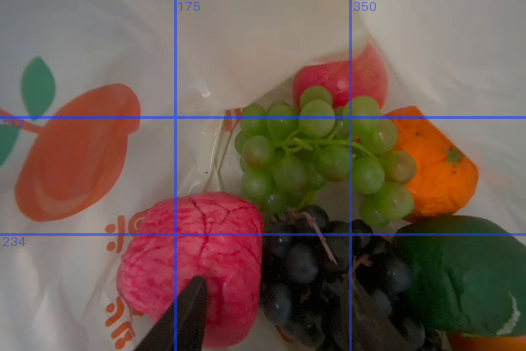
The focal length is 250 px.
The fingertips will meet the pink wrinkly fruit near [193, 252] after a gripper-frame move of 3 cm left, 1 cm up and 1 cm forward.
